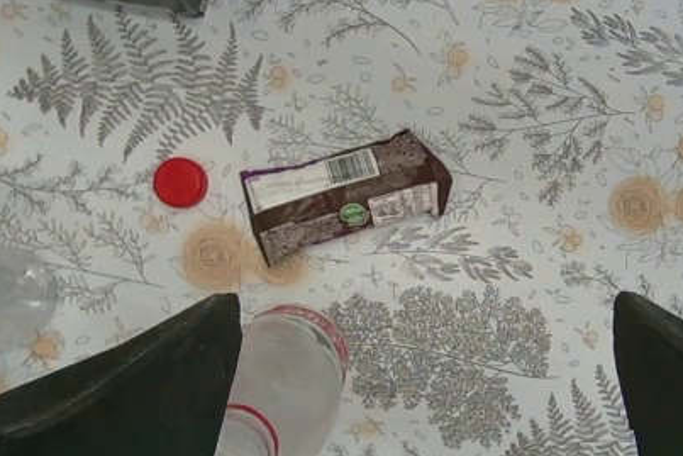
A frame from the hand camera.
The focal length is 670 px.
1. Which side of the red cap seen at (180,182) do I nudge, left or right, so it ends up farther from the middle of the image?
right
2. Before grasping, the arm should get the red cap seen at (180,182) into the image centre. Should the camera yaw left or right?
left
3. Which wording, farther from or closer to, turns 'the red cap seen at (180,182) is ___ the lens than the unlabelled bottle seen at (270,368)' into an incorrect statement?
closer to
